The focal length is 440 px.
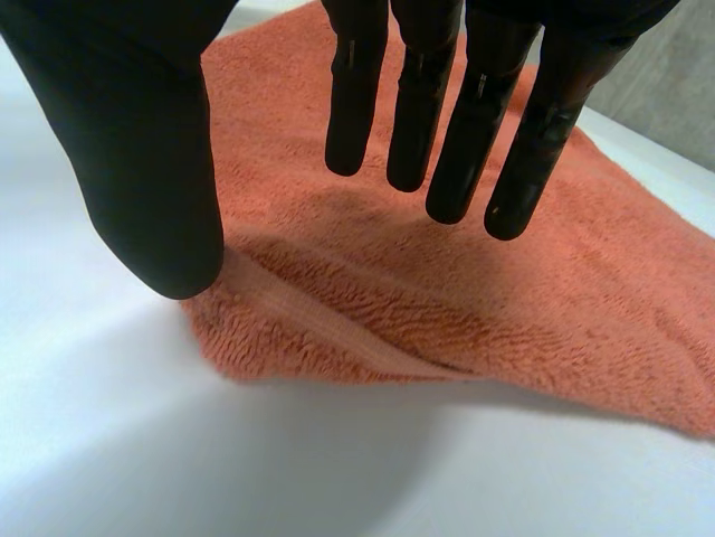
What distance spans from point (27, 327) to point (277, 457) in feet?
0.338

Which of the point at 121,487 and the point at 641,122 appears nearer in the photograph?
the point at 121,487

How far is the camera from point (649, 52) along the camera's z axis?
22.98 inches

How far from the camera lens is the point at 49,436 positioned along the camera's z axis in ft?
0.453

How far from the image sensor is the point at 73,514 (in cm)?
12.7

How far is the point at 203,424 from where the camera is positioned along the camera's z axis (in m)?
0.150

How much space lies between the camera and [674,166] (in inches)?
20.71

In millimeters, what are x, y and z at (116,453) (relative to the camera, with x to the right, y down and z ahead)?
(-75, 60, 139)

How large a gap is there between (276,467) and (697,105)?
2.251ft

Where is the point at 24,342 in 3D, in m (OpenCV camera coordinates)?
(-0.118, 0.028, 0.156)

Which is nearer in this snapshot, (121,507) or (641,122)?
(121,507)

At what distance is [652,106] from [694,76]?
5.2 cm

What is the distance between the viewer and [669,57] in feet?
1.872

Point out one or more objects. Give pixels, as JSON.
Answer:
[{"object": "towel", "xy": [469, 291]}]

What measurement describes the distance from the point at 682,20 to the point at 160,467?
0.734 m

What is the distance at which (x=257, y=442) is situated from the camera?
0.493 feet

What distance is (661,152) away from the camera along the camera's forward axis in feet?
1.863
